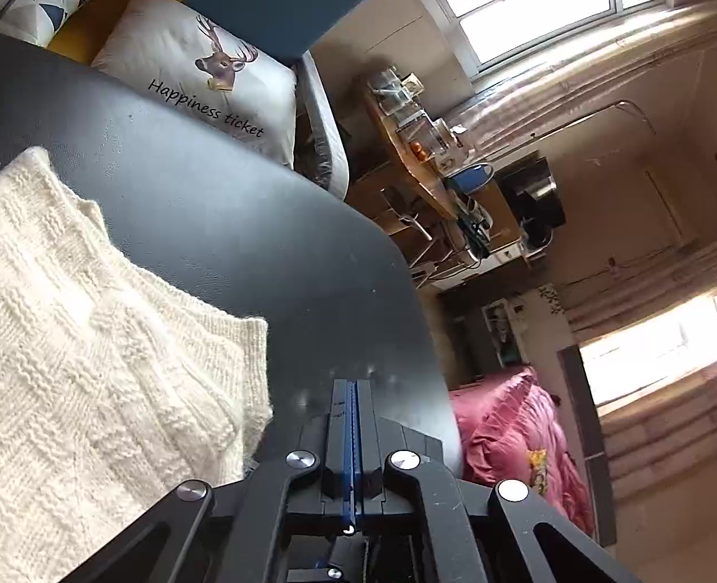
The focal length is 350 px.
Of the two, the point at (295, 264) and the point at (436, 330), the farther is the point at (436, 330).
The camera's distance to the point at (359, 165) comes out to 1580 mm.
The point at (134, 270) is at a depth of 227 mm.
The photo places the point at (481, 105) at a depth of 1376 mm.
